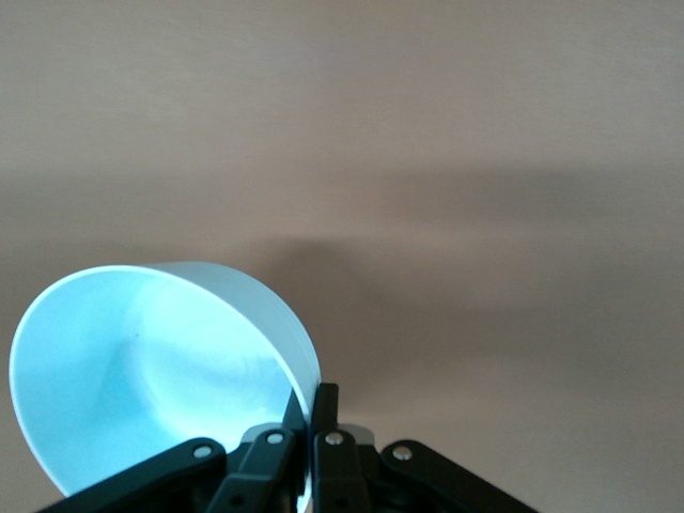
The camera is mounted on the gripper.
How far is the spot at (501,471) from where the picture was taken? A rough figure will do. 28 cm
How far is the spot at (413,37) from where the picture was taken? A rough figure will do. 21 cm
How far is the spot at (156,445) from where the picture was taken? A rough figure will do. 18 cm
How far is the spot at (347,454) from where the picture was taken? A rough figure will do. 11 cm
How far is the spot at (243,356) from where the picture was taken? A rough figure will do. 17 cm
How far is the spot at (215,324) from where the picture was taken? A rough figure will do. 17 cm
